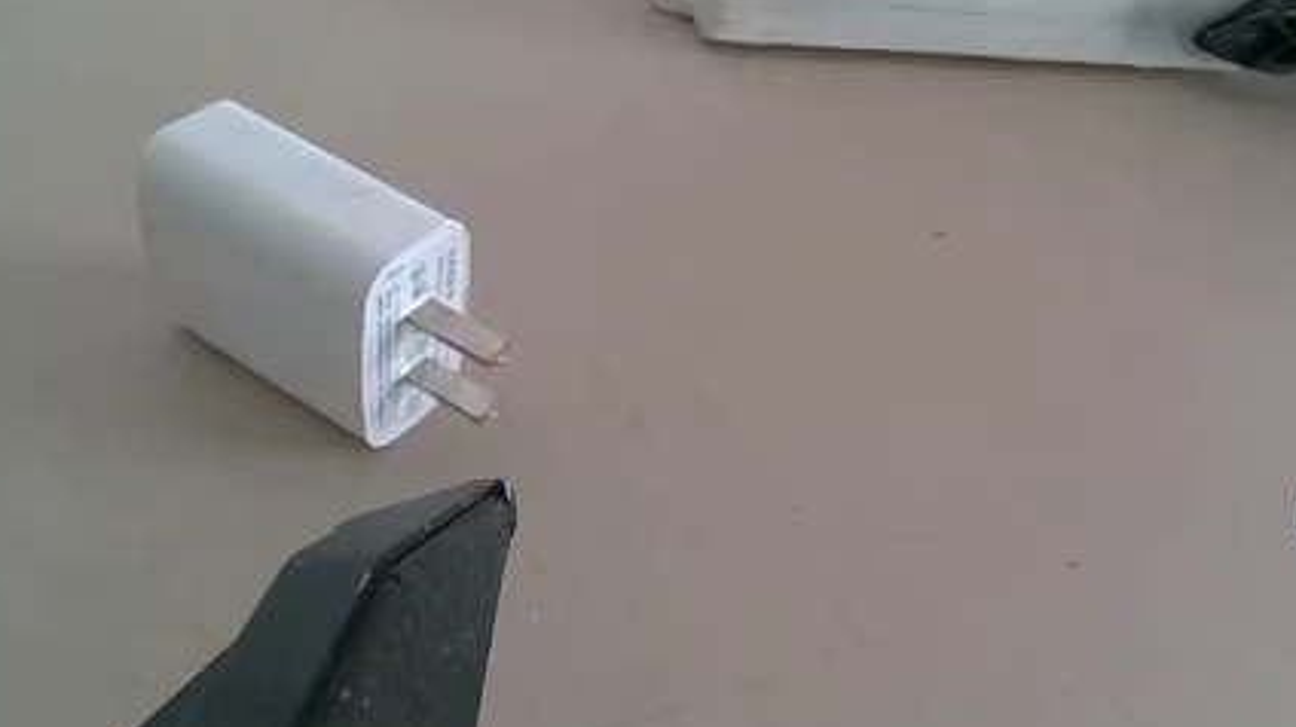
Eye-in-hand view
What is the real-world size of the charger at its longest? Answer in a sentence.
I'd say 2.3 inches.
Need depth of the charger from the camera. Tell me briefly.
7.5 inches.
